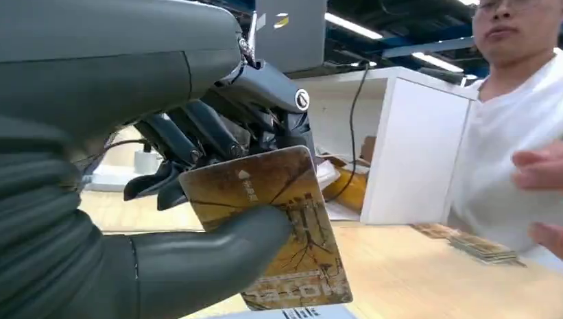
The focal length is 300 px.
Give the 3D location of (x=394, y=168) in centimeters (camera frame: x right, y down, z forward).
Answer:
(17.7, 1.4, 45.7)

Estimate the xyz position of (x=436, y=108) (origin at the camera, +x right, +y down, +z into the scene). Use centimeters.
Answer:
(25.0, -8.3, 47.0)

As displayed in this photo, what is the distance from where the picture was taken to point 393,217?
1.557ft

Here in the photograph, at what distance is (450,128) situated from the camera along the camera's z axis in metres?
0.491

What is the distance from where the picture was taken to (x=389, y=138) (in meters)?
0.441

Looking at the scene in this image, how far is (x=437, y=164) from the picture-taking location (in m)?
0.493

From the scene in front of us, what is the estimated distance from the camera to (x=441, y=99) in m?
0.471

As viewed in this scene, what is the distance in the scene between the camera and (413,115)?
0.453m

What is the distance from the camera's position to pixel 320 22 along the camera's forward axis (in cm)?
52.4

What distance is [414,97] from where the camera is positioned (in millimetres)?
447

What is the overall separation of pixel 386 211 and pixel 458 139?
7.35 inches

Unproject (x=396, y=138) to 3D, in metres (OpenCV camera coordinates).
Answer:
(0.175, -0.032, 0.447)

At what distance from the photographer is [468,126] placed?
506mm
